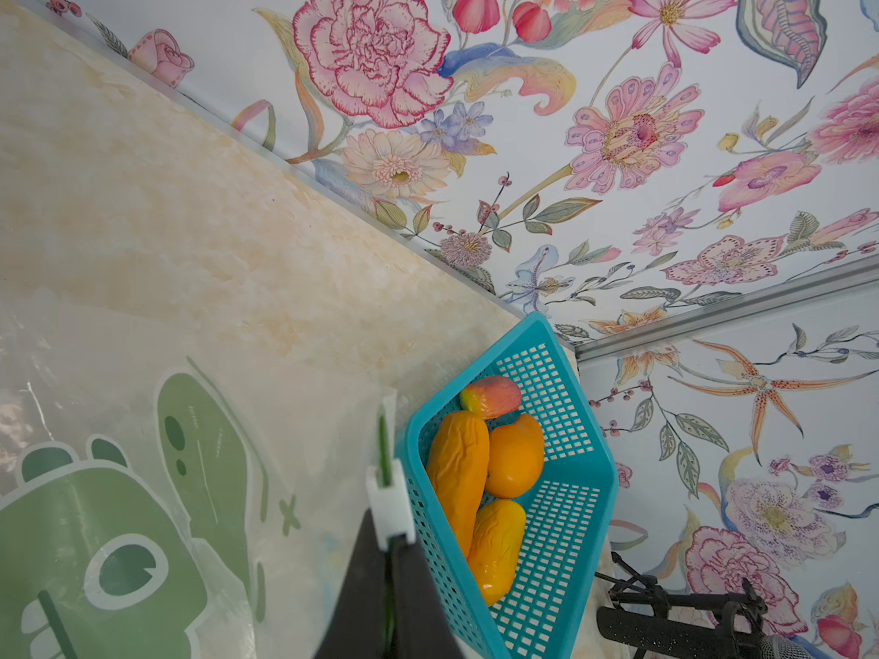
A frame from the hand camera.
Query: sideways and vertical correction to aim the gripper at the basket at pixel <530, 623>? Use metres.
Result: Right 0.146 meters, down 0.340 meters
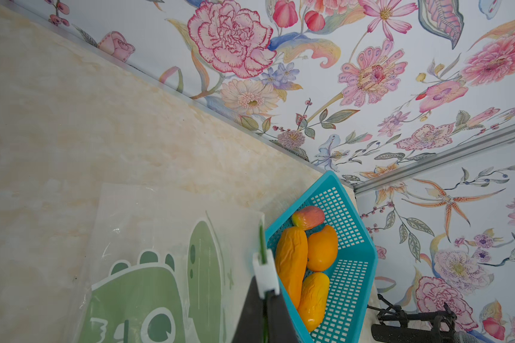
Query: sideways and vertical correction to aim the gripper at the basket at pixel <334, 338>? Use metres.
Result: Right 0.134 meters, down 0.353 meters
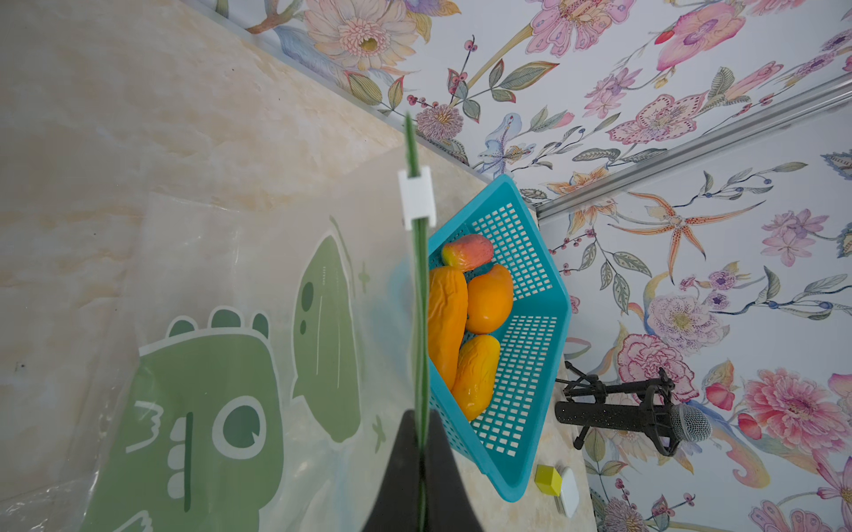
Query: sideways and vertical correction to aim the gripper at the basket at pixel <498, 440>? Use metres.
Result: Right 0.097 meters, down 0.273 meters
